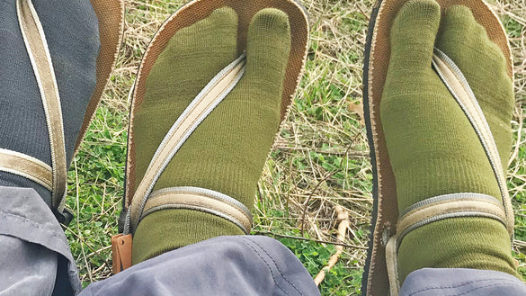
Question: Could a parallel gripper set to 0.04 metres close around the olive green tabi sock at (444, 136)?
Answer: No.

